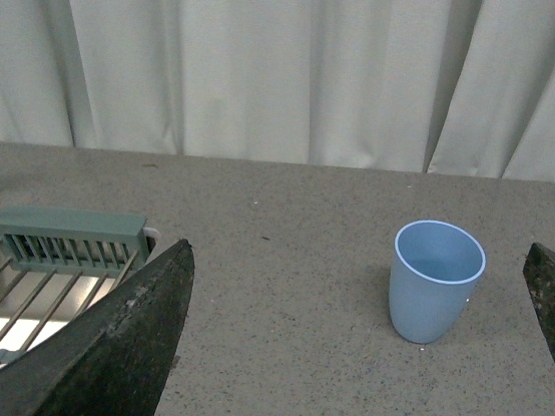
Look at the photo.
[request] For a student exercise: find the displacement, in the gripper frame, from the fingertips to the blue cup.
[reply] Relative to the gripper's fingertips, the blue cup is positioned 8 cm to the right, 16 cm down and 16 cm forward.
